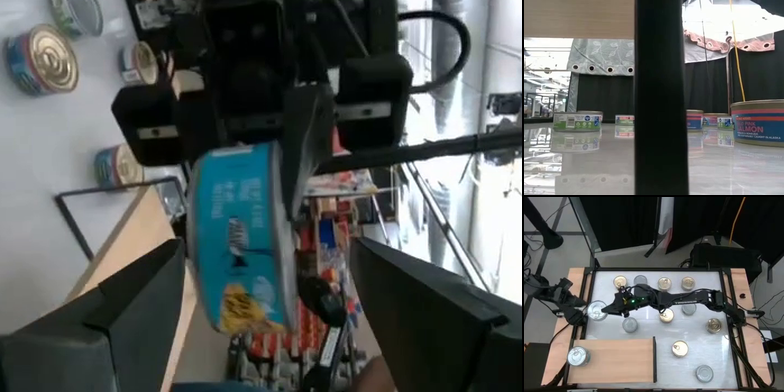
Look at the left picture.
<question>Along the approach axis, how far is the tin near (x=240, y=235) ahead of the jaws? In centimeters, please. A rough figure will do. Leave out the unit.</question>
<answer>2</answer>
